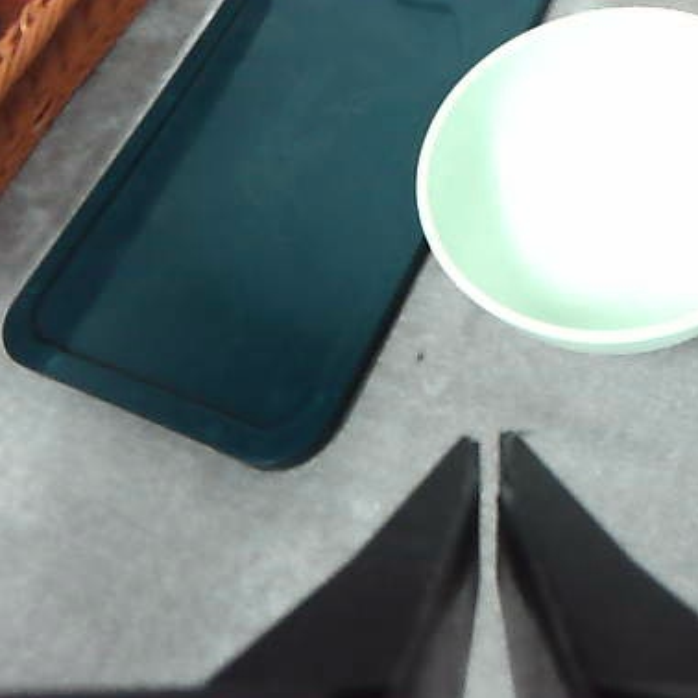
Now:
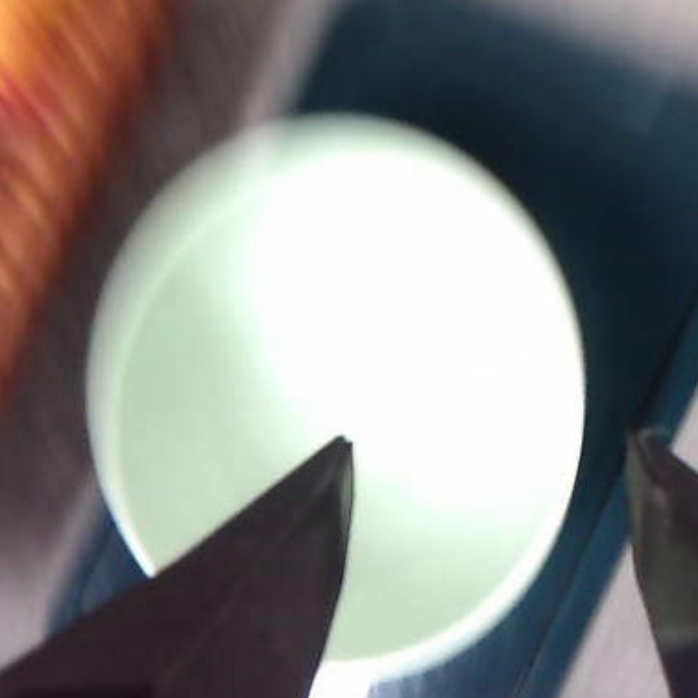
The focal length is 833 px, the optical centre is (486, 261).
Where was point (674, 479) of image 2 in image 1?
on the gripper
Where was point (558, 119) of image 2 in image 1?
out of view
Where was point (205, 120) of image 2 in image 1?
[181, 17]
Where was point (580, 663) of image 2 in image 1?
[407, 286]
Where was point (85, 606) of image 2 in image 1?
[39, 303]
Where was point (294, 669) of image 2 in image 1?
on the gripper
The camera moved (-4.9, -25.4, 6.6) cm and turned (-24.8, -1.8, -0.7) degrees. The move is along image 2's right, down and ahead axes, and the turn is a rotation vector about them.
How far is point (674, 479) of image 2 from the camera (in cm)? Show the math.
In image 1: it moves with the camera, so can't triangulate
Depth ~ 10.8 cm
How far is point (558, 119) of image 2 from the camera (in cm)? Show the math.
In image 1: out of view, so can't triangulate
Depth ~ 25.5 cm
